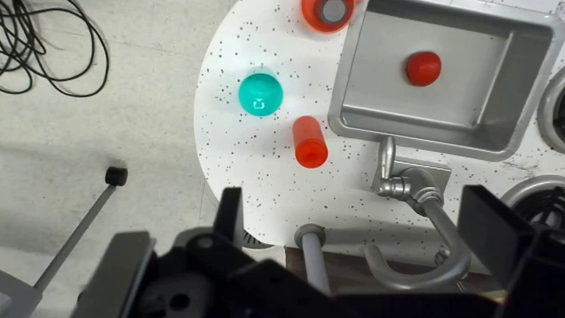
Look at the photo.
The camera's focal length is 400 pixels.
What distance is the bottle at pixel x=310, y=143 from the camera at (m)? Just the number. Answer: 0.417
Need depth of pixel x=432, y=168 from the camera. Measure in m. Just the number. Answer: 0.510
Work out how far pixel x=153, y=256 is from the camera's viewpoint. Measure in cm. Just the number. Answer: 11.0
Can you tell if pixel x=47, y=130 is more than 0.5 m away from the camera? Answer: yes
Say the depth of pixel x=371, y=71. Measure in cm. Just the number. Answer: 54.6
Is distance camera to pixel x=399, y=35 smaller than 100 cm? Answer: yes
